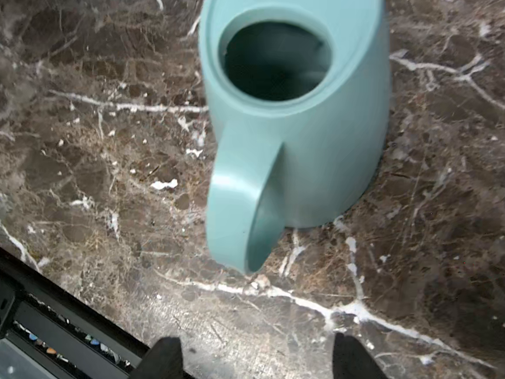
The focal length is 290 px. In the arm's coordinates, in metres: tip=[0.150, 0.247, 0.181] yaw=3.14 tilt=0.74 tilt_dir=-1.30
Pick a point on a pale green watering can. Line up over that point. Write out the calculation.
Pale green watering can: pixel (293, 26)
Where the gripper would land: (303, 291)
Gap right in the picture ≈ 0.015 m, after correcting for the viewing angle (in raw pixels, the point is left of the landing spot)
Gap up in the picture ≈ 0.123 m
Picture right, in the arm's axes = (cos(yaw), sin(yaw)) = (cos(3.14), sin(3.14)) = (-1.000, 0.002)
Picture up, in the arm's axes = (-sin(yaw), cos(yaw)) = (-0.002, -1.000)
Move = gap right × picture right + gap up × picture up = 0.015 × (-1.000, 0.002) + 0.123 × (-0.002, -1.000) = (-0.015, -0.123) m
New position = tip + move = (0.150, 0.247) + (-0.015, -0.123) = (0.135, 0.124) m
Length of the move = √((-0.015)² + (-0.123)²) = 0.124 m
Already lined up (within 0.02 m)? 0.124 ≥ 0.02, so no
